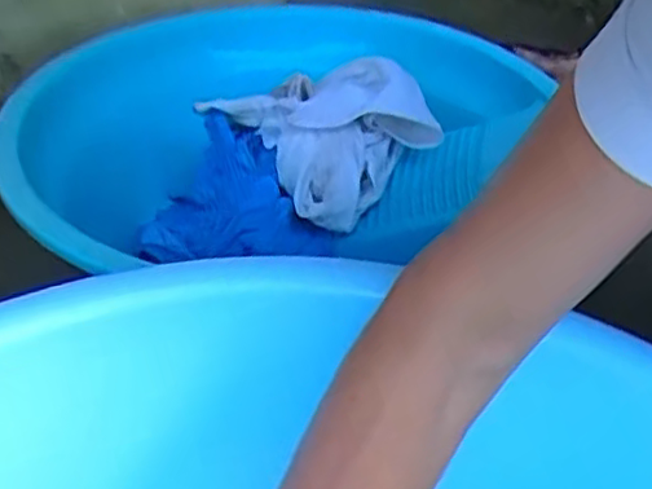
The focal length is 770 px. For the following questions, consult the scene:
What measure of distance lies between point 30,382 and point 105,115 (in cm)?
42.9

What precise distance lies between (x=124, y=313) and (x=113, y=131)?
441mm

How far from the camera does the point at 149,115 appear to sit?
833 millimetres

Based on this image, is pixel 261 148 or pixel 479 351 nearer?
pixel 479 351

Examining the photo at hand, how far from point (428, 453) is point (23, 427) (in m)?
0.23

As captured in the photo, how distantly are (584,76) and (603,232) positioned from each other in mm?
58

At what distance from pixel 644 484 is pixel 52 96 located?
579 millimetres

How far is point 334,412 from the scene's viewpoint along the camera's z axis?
0.33 meters

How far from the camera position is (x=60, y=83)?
0.71 meters

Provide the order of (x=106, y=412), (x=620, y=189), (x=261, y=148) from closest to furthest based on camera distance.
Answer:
(x=620, y=189) < (x=106, y=412) < (x=261, y=148)

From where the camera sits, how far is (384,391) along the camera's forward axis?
0.31 m

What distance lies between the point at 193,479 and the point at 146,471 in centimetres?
3.1

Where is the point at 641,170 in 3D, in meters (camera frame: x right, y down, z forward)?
(0.109, -0.026, 0.266)

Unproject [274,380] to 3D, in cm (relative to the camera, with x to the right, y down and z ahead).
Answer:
(-3.1, 8.3, 47.1)

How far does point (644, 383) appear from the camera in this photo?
1.213ft

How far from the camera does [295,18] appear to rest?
2.867 feet

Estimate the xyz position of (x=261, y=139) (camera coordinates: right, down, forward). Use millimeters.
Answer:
(-58, -96, 703)

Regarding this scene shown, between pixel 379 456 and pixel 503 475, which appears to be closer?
pixel 379 456

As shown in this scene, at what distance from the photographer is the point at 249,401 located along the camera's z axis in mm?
473

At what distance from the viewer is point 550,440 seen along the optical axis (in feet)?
1.32

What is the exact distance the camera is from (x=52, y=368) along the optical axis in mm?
409

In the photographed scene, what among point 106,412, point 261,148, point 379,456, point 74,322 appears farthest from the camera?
point 261,148

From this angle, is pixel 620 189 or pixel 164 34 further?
pixel 164 34
